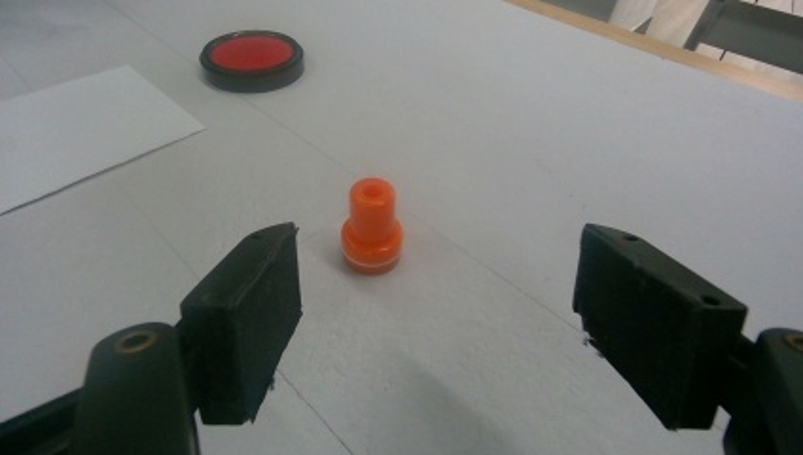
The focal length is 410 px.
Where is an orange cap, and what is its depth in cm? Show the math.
Position in the image: (372, 234)
Opposite edges: (372, 179), (372, 273)
Apparent span = 273 - 179 = 94 px
Real span ≈ 4.0 cm
Distance = focal length * real span / apparent span = 410 * 4.0 / 94 = 17.4 cm
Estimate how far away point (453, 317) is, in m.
0.17
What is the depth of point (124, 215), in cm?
19.2
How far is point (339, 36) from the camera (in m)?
0.34
